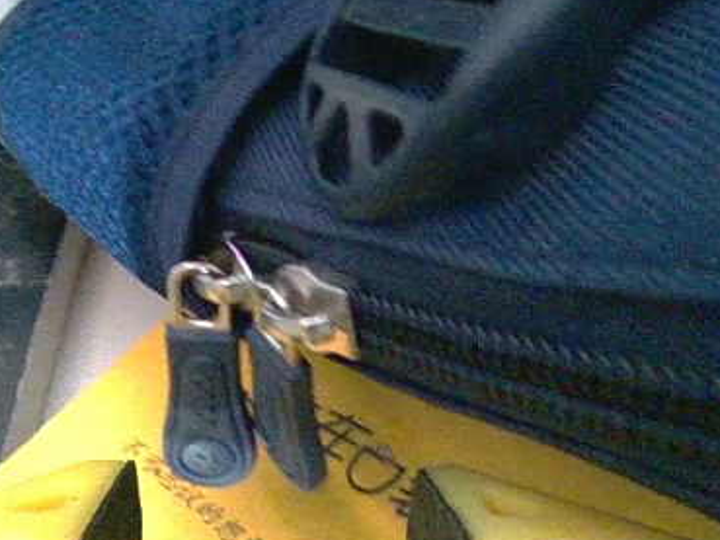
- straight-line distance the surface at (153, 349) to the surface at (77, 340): 3.7 cm
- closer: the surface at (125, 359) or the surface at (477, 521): the surface at (477, 521)
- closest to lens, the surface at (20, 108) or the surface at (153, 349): the surface at (20, 108)
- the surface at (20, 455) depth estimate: 13.4 cm
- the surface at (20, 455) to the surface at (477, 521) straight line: 9.2 cm
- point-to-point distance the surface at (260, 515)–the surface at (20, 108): 8.2 cm
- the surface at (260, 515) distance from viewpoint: 13.8 cm
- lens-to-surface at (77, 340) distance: 17.7 cm
